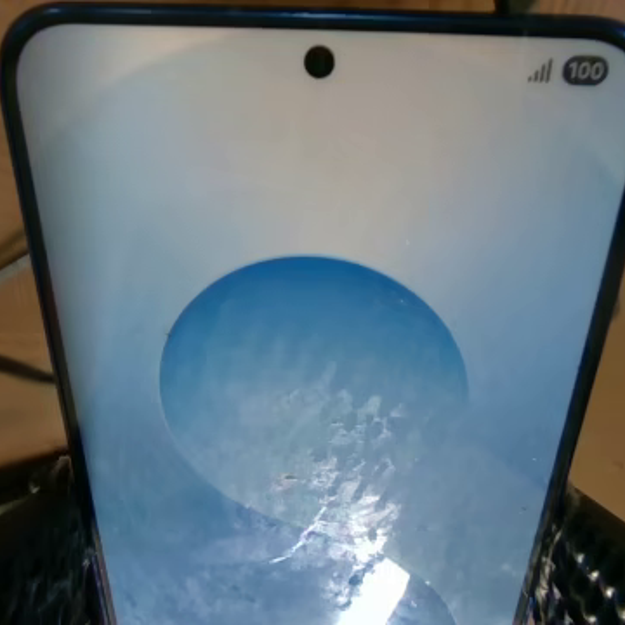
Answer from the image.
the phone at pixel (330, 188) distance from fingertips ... 55 mm
